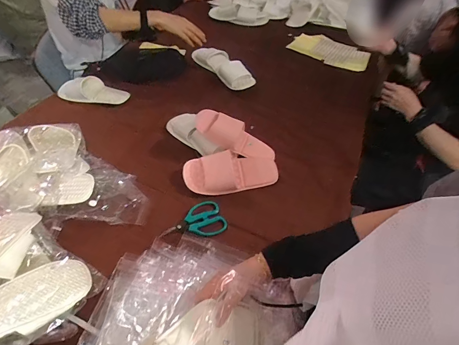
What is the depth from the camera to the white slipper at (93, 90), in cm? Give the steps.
Opposite edges: (57, 90), (130, 95)
Actual size across the line of sight ≈ 23.7 cm
Size in the image = √((130 − 57)² + (95 − 90)²) = 73 px
Focal length ≈ 290 px
Distance = focal length × actual size ÷ size in the image = 290 × 23.7 ÷ 73 = 94.2 cm
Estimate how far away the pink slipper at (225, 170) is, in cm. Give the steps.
Opposite edges: (183, 180), (275, 162)
Actual size across the line of sight ≈ 23.7 cm
Size in the image = √((275 − 183)² + (180 − 162)²) = 94 px
Distance = focal length × actual size ÷ size in the image = 290 × 23.7 ÷ 94 = 73.1 cm
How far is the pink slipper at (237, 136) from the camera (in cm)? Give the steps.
Opposite edges: (195, 119), (274, 153)
Actual size across the line of sight ≈ 22.7 cm
Size in the image = √((274 − 195)² + (153 − 119)²) = 86 px
Distance = focal length × actual size ÷ size in the image = 290 × 22.7 ÷ 86 = 76.5 cm
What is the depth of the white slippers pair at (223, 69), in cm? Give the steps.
Opposite edges: (199, 48), (250, 87)
Actual size across the line of sight ≈ 23.3 cm
Size in the image = √((250 − 199)² + (87 − 48)²) = 64 px
Distance = focal length × actual size ÷ size in the image = 290 × 23.3 ÷ 64 = 105.6 cm
